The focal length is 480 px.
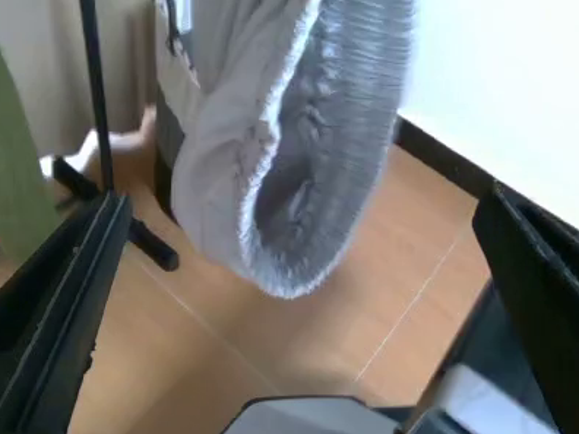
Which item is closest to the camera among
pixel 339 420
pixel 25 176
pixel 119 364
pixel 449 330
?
pixel 25 176

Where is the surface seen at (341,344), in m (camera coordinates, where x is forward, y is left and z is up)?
(1.042, -0.111, -0.277)

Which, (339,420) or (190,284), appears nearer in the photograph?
(339,420)

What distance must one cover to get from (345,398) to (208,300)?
1.380ft

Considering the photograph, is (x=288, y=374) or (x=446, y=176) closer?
(x=288, y=374)

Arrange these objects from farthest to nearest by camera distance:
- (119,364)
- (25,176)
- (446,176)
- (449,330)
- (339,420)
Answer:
(446,176), (449,330), (119,364), (339,420), (25,176)

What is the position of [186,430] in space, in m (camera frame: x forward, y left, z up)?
(0.854, 0.188, -0.389)

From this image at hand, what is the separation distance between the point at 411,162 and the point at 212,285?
73.2 cm

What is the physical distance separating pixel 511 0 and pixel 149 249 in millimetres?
1045

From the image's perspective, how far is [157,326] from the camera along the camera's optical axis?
95.4cm

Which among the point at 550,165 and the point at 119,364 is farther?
the point at 550,165

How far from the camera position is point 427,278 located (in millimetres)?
1216

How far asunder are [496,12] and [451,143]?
1.349 feet

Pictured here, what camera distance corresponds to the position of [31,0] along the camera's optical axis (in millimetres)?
791

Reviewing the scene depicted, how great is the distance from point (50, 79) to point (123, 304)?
1.540 feet

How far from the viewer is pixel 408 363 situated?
1.064m

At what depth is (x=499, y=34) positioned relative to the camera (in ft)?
4.139

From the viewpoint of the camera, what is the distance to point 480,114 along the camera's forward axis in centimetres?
141.7

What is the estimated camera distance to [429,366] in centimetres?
106.9

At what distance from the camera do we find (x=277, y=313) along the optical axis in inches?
41.11

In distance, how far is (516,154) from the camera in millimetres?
1411

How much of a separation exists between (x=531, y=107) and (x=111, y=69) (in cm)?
106.7

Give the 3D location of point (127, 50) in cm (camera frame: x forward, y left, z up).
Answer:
(101.0, 34.4, 35.4)
